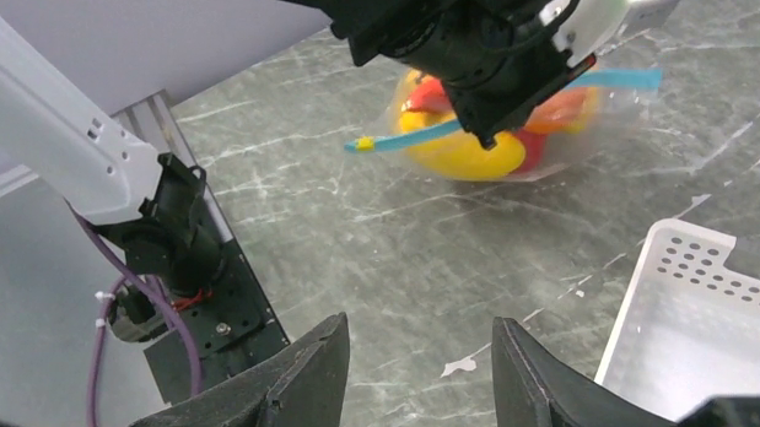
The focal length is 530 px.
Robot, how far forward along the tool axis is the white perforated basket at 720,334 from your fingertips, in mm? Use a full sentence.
Only counting the approach direction, the white perforated basket at 720,334 is forward of the fingertip plane by 172mm.

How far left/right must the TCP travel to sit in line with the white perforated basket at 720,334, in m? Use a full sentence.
I need to move sideways to line up with the white perforated basket at 720,334, and the move is 0.251m right.

